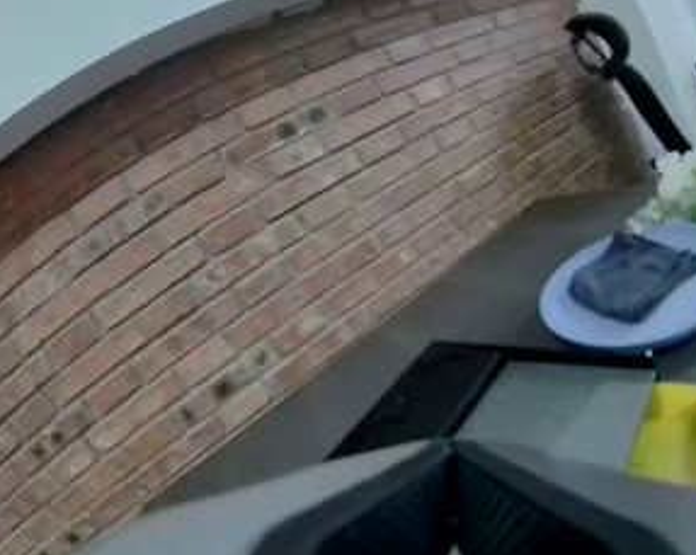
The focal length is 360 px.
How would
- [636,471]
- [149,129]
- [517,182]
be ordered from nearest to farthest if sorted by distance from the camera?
[636,471], [149,129], [517,182]

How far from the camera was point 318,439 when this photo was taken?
0.539 m

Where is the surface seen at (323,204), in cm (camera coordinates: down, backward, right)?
(-14.9, -75.3, -5.2)

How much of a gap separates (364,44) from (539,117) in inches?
21.10

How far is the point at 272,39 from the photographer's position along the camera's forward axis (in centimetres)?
69.4

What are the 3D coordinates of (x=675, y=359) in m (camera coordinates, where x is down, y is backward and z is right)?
(0.085, -0.254, 0.303)

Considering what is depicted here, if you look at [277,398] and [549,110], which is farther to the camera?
[549,110]

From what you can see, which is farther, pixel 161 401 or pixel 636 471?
pixel 161 401

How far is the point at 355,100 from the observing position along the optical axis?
752 millimetres

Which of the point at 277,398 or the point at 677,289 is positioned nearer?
the point at 677,289

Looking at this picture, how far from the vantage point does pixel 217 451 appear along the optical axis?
0.709 meters

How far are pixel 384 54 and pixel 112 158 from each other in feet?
1.993

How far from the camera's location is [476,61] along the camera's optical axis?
0.822 meters

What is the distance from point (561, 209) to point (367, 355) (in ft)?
1.793

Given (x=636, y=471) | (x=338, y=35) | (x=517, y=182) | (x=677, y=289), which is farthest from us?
(x=517, y=182)

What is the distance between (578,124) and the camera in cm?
93.2

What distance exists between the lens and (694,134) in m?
0.830

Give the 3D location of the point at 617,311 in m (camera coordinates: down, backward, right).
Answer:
(0.043, -0.343, 0.303)

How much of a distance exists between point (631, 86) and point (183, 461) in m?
1.245

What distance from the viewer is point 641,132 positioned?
103.0 centimetres

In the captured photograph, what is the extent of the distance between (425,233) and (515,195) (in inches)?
11.61

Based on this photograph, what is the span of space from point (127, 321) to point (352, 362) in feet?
1.430

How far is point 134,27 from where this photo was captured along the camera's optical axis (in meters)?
0.514
